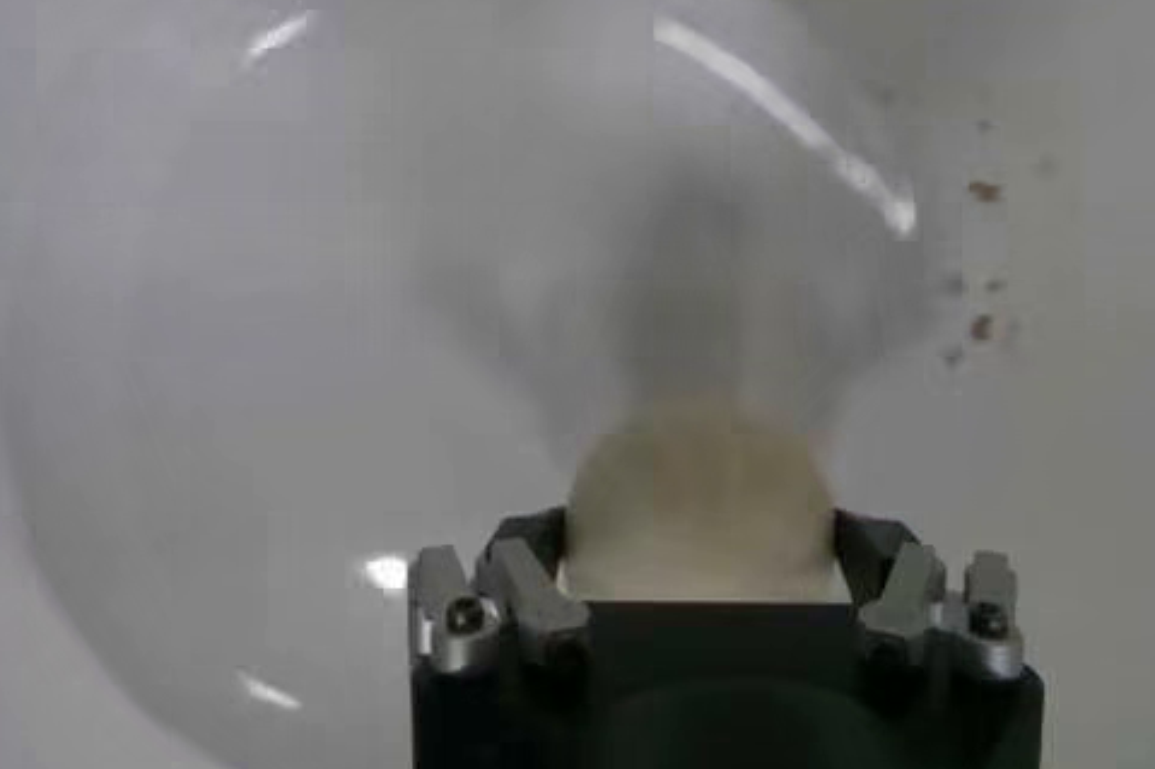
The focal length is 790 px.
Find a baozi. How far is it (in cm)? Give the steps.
Pixel: (698, 505)
Endpoints: (570, 501), (833, 501)
Span in the image = 833 - 570 = 263 px
True span ~ 7.7 cm
Depth = focal length * true span / span in the image = 790 * 7.7 / 263 = 23.1 cm
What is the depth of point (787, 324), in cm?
30.6
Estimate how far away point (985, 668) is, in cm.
14.3
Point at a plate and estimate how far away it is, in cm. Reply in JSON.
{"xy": [196, 379], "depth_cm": 26.7}
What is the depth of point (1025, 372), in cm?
32.7
